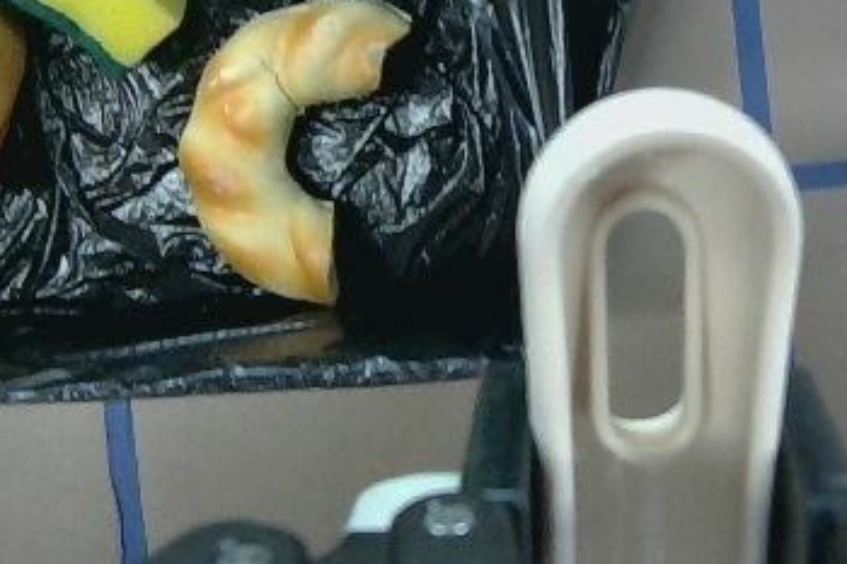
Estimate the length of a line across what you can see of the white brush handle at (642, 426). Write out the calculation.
True size ≈ 3.0 cm
Endpoints: (533, 426), (778, 426)
Size in the image = 778 - 533 = 245 px
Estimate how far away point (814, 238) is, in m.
0.402
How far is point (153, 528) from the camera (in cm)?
38.9
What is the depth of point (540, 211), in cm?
12.7
